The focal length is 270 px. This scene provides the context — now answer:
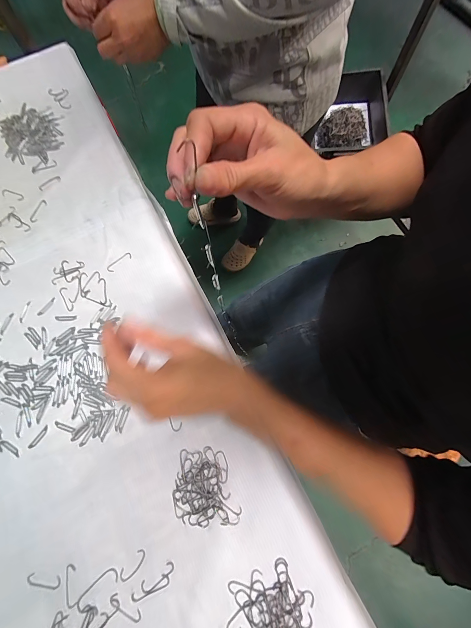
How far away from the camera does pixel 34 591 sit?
1.036ft

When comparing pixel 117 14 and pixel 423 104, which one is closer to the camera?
pixel 117 14

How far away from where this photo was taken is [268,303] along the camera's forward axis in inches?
21.61

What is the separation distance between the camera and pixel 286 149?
183mm

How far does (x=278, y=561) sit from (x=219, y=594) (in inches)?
2.94

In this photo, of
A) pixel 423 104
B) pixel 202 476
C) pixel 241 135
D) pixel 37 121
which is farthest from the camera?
pixel 423 104

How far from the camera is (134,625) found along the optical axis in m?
0.304

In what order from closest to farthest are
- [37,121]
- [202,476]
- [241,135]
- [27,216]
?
[241,135] → [202,476] → [27,216] → [37,121]

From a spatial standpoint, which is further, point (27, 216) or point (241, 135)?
point (27, 216)

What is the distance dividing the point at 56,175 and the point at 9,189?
0.273ft

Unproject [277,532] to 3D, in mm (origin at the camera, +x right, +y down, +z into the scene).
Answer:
(49, 257, 323)

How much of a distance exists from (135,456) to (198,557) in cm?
13.6

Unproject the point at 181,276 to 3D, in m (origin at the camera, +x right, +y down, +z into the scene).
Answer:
(-0.084, -0.059, 0.429)

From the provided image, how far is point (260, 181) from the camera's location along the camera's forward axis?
18.2 cm

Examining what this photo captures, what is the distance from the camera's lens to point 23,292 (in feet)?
1.383

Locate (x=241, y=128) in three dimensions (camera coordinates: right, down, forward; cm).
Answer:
(0.4, -12.0, 17.8)

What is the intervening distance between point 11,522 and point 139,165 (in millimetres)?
1407

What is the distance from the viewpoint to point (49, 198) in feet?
1.540

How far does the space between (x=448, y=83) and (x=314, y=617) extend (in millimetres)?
2380

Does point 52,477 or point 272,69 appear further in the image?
point 272,69

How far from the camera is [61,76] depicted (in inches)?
21.87

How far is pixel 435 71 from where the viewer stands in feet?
5.082

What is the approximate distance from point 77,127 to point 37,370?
445 mm
